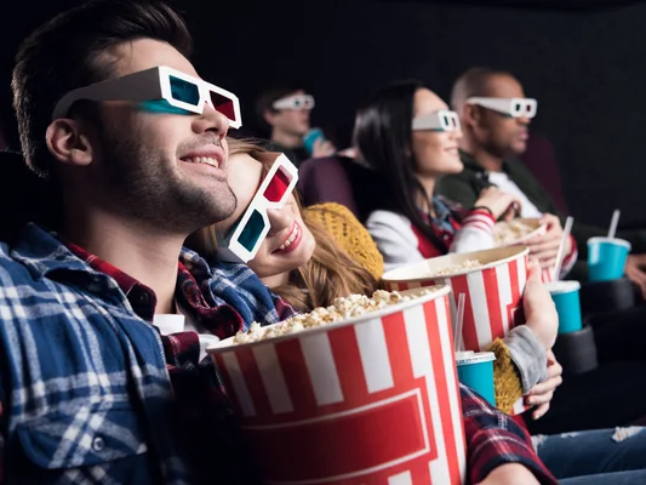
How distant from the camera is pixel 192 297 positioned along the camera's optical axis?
3.95 ft

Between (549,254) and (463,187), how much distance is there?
2.94ft

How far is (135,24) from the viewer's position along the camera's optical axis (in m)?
1.21

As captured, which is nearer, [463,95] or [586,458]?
[586,458]

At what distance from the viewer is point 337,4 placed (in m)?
4.82

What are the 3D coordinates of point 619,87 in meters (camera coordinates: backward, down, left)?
(-5.10, -0.89, -1.71)

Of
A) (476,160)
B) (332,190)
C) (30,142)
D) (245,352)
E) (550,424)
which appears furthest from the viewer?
(476,160)

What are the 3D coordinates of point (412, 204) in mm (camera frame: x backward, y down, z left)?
(-2481, -107, -252)

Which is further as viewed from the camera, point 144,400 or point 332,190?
point 332,190

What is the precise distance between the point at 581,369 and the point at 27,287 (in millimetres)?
1295

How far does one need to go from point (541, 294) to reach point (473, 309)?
0.13 m

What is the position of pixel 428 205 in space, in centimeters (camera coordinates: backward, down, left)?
(-262, -11, -31)

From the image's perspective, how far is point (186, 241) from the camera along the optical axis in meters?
1.46

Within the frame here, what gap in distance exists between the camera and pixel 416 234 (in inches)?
94.8

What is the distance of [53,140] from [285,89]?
3.28 meters

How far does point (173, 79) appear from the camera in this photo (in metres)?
1.15

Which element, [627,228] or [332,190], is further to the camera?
[627,228]

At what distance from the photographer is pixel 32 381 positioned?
90cm

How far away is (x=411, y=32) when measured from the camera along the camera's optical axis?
496 cm

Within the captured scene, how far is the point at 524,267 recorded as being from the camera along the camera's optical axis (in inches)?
53.1

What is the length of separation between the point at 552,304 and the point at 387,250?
1003 mm

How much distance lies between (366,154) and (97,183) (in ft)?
5.19

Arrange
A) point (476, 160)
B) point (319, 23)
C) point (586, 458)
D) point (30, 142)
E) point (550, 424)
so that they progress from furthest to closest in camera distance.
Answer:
point (319, 23), point (476, 160), point (550, 424), point (586, 458), point (30, 142)
